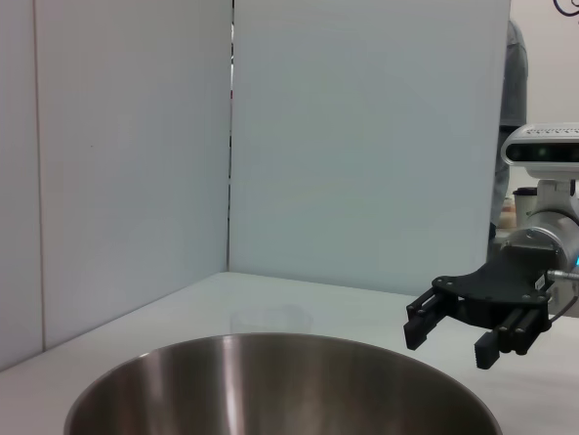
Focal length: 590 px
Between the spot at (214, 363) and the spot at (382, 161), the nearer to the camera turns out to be the spot at (214, 363).
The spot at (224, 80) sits 89.4 cm from the camera.
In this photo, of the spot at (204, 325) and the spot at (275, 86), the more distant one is the spot at (275, 86).
